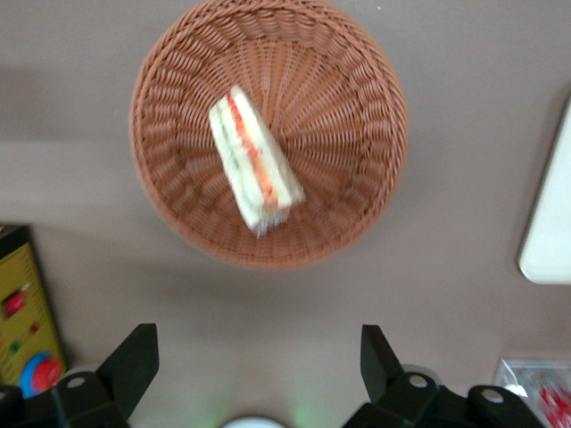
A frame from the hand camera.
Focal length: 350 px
- If we want the gripper farther from the sandwich, do we nudge it right or left?
= right
- left or right: which way does the basket at (357, 99) go to reach the sandwich?
= left
- Hey, if I nudge the gripper 30 cm forward, are the fingertips going to end up past the sandwich? Reply YES or NO.
= YES
- Does a 10 cm forward stroke of the gripper leave the fingertips short of the basket at (357, 99)? Reply YES or NO.
= YES
